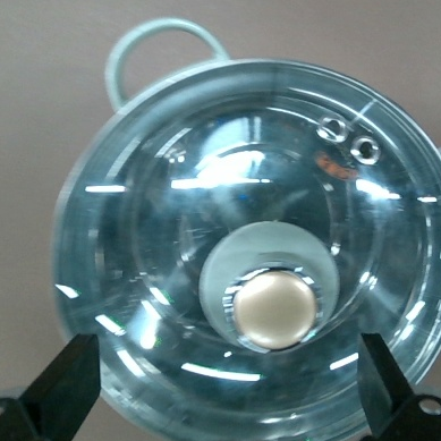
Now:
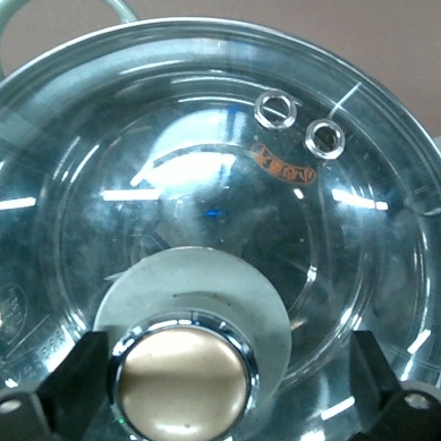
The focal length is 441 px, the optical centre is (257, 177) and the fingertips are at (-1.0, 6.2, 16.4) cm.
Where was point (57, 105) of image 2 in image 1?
[166, 116]
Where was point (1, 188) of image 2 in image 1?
[115, 177]
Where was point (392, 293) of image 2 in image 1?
[399, 267]
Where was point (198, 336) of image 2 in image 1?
[283, 277]
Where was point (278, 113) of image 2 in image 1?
[334, 131]
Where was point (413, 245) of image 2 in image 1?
[418, 231]
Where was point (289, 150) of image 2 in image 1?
[340, 156]
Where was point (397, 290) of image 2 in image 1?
[402, 266]
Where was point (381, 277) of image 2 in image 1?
[391, 254]
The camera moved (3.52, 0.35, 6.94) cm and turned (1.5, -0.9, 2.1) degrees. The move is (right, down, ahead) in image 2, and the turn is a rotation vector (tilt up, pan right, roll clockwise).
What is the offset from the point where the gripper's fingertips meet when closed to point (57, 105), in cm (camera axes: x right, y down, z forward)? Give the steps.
Match in image 1: (166, 116)
Lens distortion: small
Corrected for the turn = (166, 116) rotated by (-1.5, 0.9, -2.1) degrees = (172, 131)
Shift in x = 172 − 57 = 115 px
Pixels from centre = 172 − 257 = -85 px
Depth = (focal length × move right − pixels from centre × move ahead) ÷ shift = (441 × 3.52 − (-85) × 6.94) ÷ 115 = (1552.32 − (-589.9)) ÷ 115 = 2142.22 ÷ 115 = 18.6 cm
Right of the camera = (x − centre x) × depth ÷ focal length = (57 − 257) × 18.6 ÷ 441 = -8.4 cm
Down from the camera = (y − centre y) × depth ÷ focal length = (105 − 177) × 18.6 ÷ 441 = -3.0 cm
Offset = (right, down, depth) − fingertips = (-8.4, -3.0, 18.6) − (-1.0, 6.2, 16.4) = (-7.4, -9.2, 2.2) cm
Between the fingers? no
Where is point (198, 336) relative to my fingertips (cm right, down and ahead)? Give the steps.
Match in image 1: (283, 277)
Lens distortion: small
Corrected for the turn = (283, 277) rotated by (-1.5, 0.9, -2.1) degrees = (294, 288)
Shift in x = 294 − 198 = 96 px
Pixels from centre = 294 − 257 = 37 px
Depth = (focal length × move right − pixels from centre × move ahead) ÷ shift = (441 × 3.52 − 37 × 6.94) ÷ 96 = (1552.32 − 256.78) ÷ 96 = 1295.54 ÷ 96 = 13.5 cm
Right of the camera = (x − centre x) × depth ÷ focal length = (198 − 257) × 13.5 ÷ 441 = -1.8 cm
Down from the camera = (y − centre y) × depth ÷ focal length = (336 − 177) × 13.5 ÷ 441 = 4.9 cm
Offset = (right, down, depth) − fingertips = (-1.8, 4.9, 13.5) − (-1.0, 6.2, 16.4) = (-0.8, -1.3, -2.9) cm
Between the fingers? maybe
